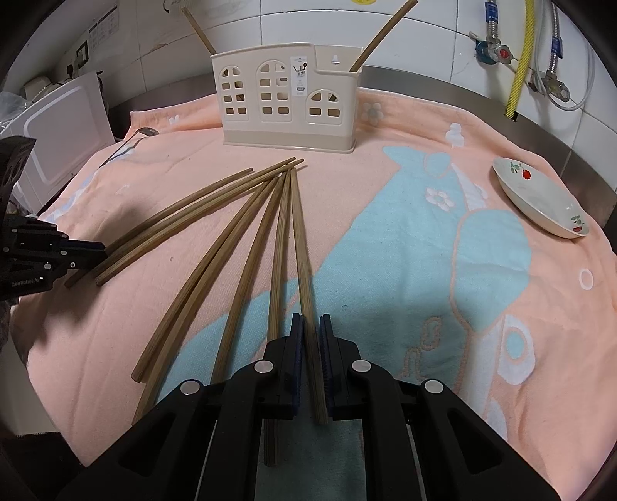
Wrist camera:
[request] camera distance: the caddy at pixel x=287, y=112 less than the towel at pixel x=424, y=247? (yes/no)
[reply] no
